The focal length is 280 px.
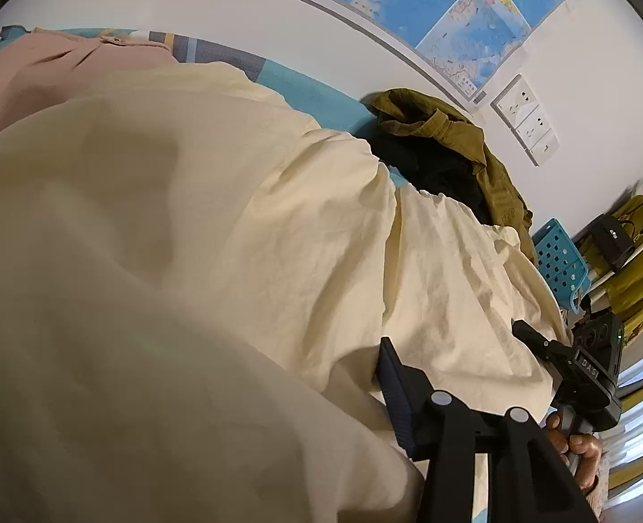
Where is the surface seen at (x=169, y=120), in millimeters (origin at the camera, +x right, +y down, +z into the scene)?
(-60, -57, 88)

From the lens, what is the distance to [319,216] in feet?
0.38

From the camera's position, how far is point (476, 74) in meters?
0.29

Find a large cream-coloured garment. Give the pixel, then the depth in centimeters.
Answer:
(270, 245), 9.9 centimeters

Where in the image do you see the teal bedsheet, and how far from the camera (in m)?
(315, 92), 0.296 m

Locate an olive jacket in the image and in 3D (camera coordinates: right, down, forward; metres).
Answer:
(464, 146), at (0.163, -0.133, 0.266)

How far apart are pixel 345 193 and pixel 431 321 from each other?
7.3 centimetres

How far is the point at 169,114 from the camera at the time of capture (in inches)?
3.48

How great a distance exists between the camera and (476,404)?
11.2 cm

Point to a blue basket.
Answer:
[559,263]

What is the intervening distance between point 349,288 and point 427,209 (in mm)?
106

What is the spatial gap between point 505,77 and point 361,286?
0.45 meters

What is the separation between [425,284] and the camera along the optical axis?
129mm

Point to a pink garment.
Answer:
(45, 70)

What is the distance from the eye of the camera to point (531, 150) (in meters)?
0.42

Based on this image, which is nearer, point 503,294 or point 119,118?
point 119,118

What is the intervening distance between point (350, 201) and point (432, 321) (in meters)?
0.07

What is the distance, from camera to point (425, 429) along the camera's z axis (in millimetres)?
64

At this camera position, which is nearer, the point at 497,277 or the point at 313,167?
the point at 313,167

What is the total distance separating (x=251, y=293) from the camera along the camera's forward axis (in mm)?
87

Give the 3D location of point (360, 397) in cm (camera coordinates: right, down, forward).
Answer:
(1.4, 4.7, 8.7)

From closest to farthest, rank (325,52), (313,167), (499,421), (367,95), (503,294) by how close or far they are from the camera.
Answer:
(499,421) → (313,167) → (503,294) → (325,52) → (367,95)
